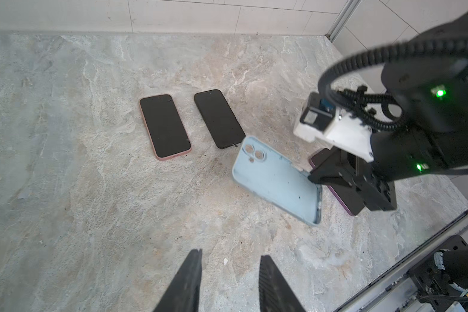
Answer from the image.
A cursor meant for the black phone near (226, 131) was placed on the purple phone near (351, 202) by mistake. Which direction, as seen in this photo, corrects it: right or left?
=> left
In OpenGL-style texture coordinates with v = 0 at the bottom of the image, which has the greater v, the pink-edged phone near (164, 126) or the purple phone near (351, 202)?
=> the pink-edged phone
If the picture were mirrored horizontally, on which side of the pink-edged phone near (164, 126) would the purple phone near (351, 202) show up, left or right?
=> left
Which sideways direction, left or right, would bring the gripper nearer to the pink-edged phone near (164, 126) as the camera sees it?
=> left
